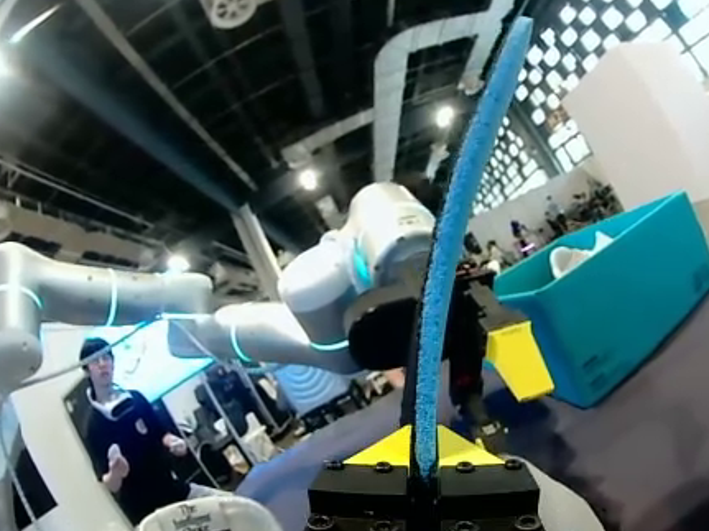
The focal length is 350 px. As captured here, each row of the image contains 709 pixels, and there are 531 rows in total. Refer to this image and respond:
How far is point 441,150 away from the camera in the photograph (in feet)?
26.515

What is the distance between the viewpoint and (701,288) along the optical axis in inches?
10.78

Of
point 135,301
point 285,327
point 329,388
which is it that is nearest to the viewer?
point 285,327

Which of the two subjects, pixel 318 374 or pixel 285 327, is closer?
pixel 285 327

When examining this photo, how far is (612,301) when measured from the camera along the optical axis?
0.277m

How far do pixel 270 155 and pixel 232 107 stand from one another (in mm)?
1607

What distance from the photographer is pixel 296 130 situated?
20.718 ft

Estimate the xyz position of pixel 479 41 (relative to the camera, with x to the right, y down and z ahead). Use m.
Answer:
(2.066, -4.304, 5.242)

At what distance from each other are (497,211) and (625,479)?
297.27 inches

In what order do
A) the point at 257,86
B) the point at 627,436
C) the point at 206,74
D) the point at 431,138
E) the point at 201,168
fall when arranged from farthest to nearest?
the point at 431,138
the point at 201,168
the point at 257,86
the point at 206,74
the point at 627,436

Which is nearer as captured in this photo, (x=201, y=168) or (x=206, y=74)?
(x=206, y=74)

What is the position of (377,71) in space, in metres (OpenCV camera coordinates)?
(0.237, -3.344, 5.307)

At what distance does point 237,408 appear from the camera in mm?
3836

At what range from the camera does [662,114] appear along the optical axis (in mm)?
3251

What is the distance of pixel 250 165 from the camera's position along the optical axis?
21.567 feet

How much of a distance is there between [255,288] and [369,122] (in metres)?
4.549

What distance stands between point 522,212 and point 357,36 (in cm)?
486.0

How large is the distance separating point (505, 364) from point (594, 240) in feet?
1.682

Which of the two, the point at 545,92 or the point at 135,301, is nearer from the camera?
the point at 135,301

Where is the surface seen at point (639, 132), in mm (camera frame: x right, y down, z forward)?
(4277, -2304, 3795)

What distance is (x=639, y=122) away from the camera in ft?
12.181

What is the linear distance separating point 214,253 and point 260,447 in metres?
5.089

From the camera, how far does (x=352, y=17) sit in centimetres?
422.8
